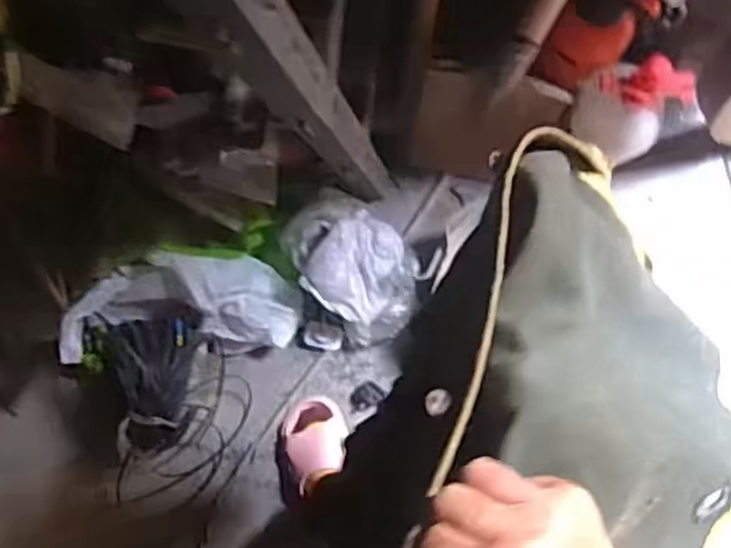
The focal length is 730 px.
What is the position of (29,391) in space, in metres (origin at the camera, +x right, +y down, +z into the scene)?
(-0.538, 0.205, 1.332)

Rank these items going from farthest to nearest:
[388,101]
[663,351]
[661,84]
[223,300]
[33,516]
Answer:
[33,516] > [223,300] > [388,101] > [661,84] > [663,351]

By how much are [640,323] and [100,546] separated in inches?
47.09

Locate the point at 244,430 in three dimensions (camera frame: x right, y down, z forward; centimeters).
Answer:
(-19.5, 26.6, 126.6)

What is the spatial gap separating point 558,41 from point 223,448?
0.83 metres

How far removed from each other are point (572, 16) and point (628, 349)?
0.74m

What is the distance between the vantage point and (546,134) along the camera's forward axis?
46.2cm

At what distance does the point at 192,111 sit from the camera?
0.80m

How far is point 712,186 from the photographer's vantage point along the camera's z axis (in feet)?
3.97

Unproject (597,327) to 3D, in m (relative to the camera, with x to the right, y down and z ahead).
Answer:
(0.141, 0.032, 0.426)

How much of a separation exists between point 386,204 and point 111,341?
18.94 inches

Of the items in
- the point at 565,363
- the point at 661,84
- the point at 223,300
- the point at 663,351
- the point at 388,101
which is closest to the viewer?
the point at 565,363

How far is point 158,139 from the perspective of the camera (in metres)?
1.00

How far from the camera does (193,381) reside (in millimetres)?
1249

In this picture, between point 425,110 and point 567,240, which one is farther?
point 425,110

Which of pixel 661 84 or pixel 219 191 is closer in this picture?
pixel 661 84

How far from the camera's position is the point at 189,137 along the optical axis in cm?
100.8

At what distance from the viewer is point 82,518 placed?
1351 mm

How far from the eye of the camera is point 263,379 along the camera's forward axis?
125.7 cm

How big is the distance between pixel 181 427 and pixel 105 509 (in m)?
0.24

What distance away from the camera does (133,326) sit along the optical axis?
3.864 feet

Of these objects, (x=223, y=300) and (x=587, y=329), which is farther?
(x=223, y=300)

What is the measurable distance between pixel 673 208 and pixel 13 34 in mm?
1011
